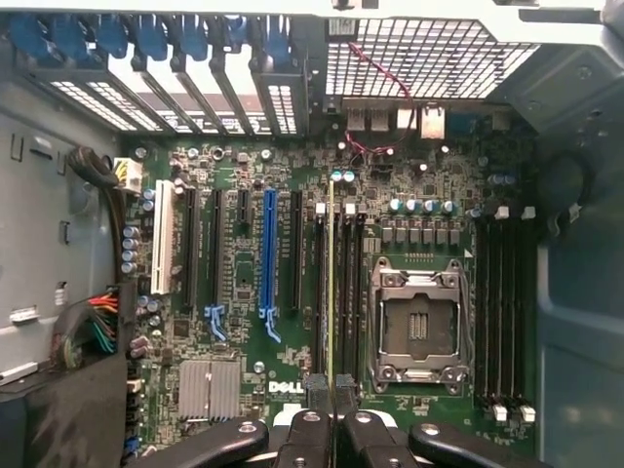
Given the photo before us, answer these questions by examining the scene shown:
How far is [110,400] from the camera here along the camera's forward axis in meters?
0.252

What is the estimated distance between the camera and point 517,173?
0.993ft

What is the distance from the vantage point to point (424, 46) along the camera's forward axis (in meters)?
0.203

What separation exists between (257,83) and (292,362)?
0.660ft

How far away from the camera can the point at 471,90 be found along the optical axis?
0.256 metres

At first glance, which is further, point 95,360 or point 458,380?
point 458,380

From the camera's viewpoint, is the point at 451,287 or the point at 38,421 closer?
the point at 38,421

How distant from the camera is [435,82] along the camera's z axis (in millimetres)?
245

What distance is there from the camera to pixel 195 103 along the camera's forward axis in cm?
24.3

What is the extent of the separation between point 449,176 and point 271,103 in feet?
0.505

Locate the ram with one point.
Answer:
(330,292)

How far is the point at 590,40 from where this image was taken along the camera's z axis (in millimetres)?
170

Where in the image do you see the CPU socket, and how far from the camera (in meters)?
[418, 326], 0.295 meters

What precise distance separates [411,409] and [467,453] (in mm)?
237

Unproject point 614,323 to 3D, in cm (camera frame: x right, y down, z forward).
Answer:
(17.9, 5.0, 22.4)

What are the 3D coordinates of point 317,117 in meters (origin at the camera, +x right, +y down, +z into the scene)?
(0.005, -0.094, 0.297)

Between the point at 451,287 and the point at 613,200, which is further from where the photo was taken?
the point at 451,287

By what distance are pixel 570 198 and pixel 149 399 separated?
34.2 cm

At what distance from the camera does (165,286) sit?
29.0cm
